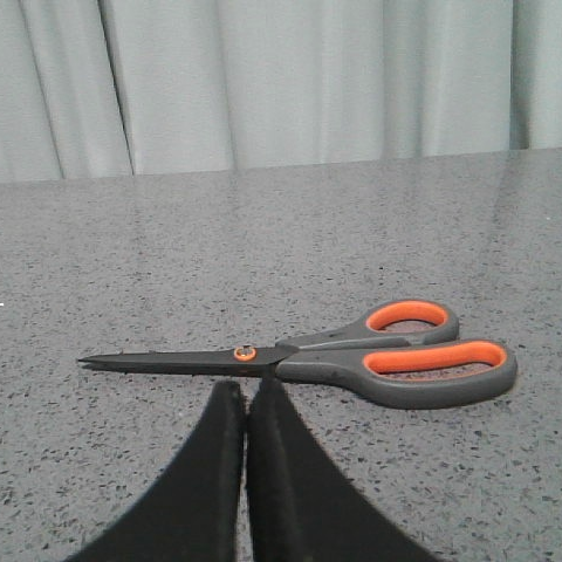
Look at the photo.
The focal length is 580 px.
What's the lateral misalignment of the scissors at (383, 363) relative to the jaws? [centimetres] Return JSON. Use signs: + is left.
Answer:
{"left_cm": -6}
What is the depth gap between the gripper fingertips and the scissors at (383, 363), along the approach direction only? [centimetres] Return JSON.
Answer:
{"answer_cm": 13}
